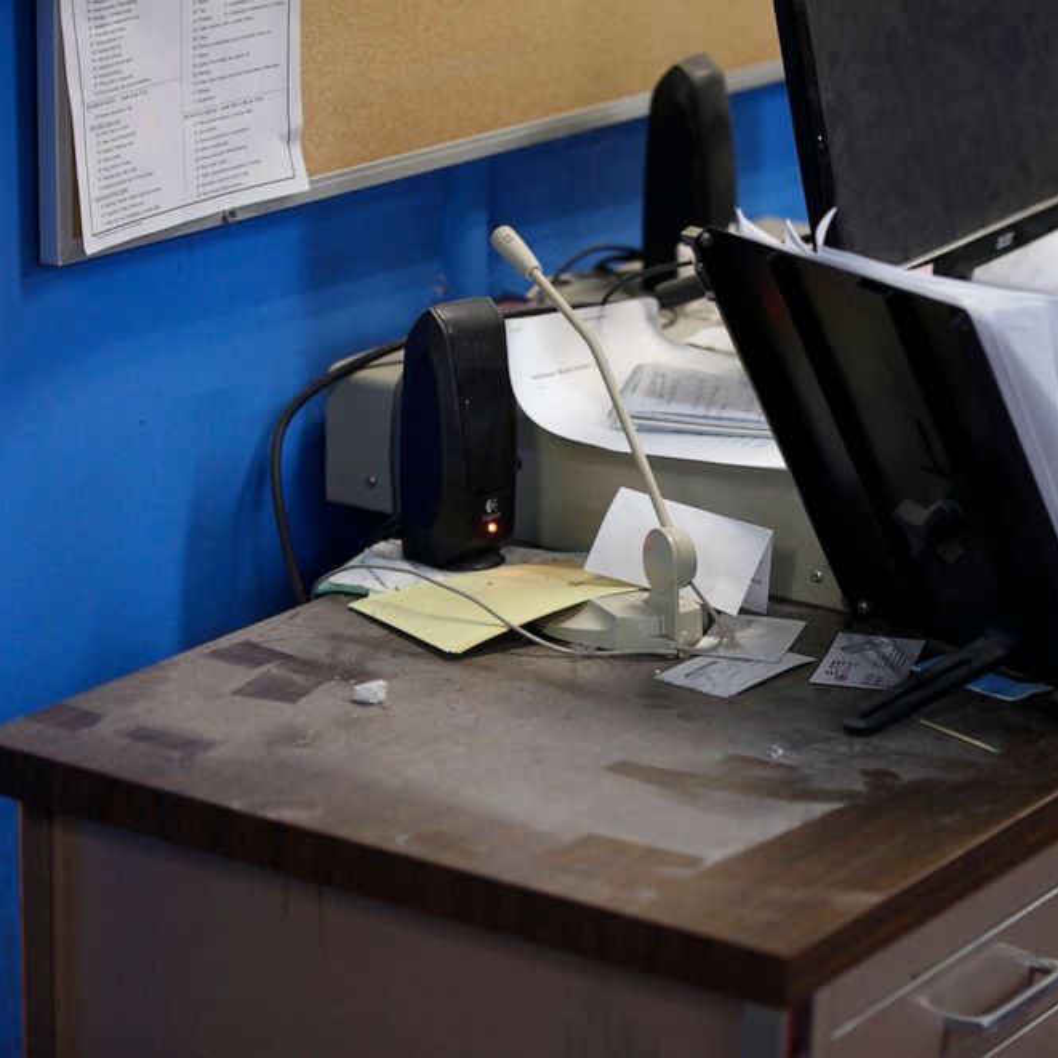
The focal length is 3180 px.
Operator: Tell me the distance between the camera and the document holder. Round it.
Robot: 7 ft.
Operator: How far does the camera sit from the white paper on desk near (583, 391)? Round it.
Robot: 8 ft.
